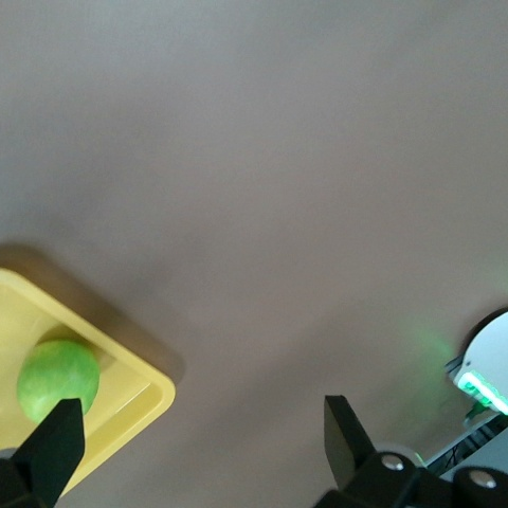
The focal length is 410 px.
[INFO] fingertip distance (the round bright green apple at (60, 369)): 0.285 m
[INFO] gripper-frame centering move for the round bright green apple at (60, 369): left 0.153 m / down 0.078 m
